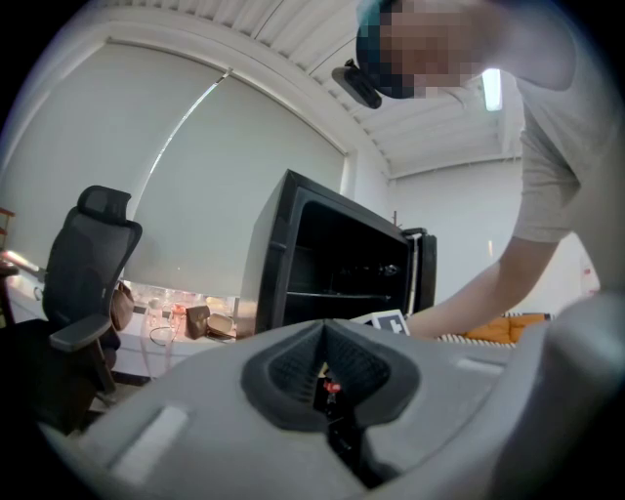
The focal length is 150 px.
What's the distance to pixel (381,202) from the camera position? 2.17 metres.
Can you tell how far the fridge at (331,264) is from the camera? 0.59 metres.
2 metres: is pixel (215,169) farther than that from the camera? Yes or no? No.
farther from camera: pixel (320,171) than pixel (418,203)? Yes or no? No.
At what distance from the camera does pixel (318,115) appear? 1.39 metres.
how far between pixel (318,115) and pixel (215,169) 1.34 metres.
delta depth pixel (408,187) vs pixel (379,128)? 0.57 metres.
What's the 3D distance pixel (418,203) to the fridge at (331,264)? 2.32 metres.
